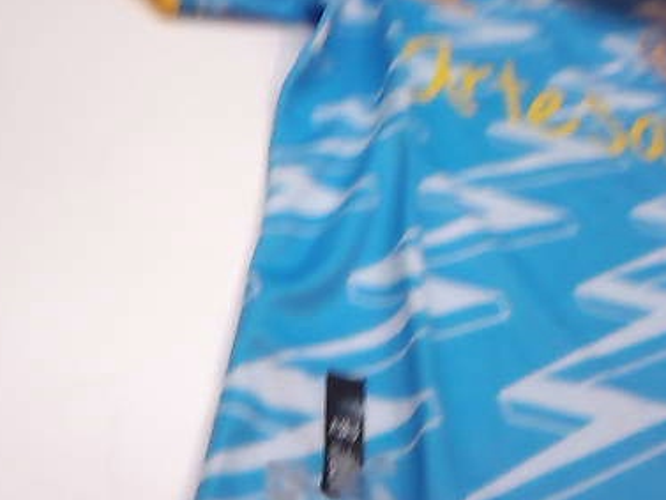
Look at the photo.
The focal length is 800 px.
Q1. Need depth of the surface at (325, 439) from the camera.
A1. It's 291mm away.

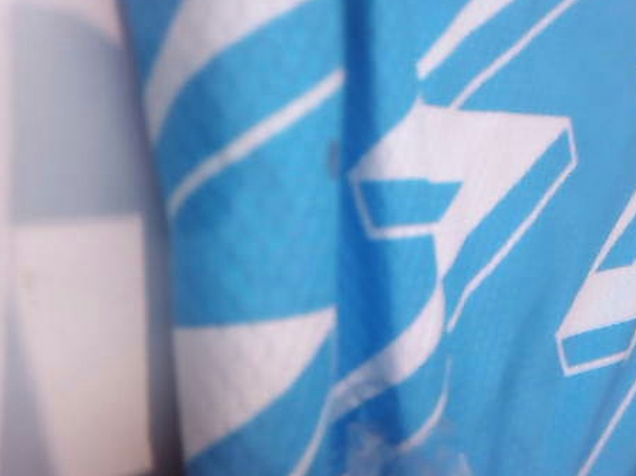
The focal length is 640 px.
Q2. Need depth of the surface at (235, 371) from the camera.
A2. It's 82mm away.

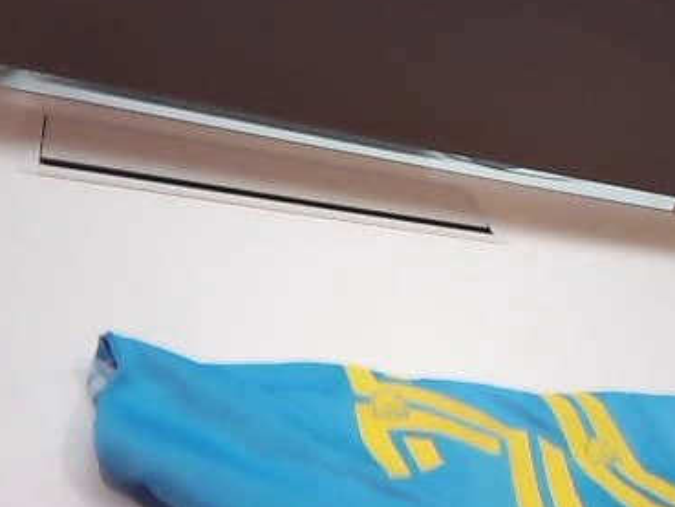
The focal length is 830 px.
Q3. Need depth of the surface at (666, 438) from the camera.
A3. It's 492mm away.

